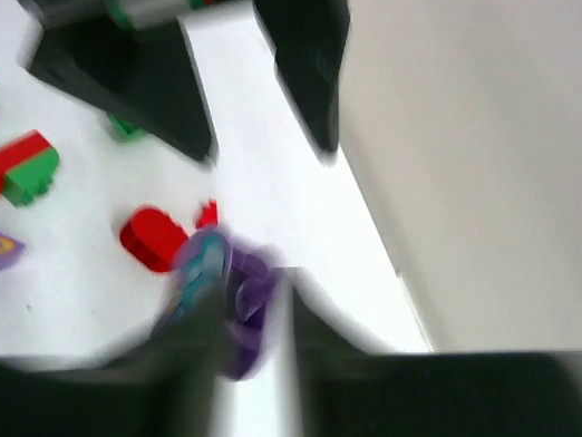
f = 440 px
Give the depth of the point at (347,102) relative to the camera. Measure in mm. 738
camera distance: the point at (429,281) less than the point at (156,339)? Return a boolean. False
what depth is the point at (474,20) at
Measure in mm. 584
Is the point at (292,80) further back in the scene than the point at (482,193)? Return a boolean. False
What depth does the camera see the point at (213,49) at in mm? 608
